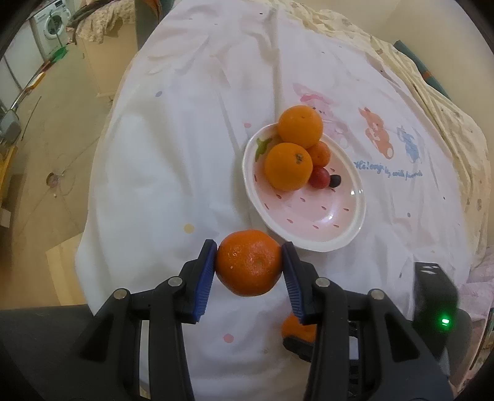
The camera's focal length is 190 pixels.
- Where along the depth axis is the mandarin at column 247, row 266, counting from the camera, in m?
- 0.098 m
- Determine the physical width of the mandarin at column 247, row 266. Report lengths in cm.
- 3.8 cm
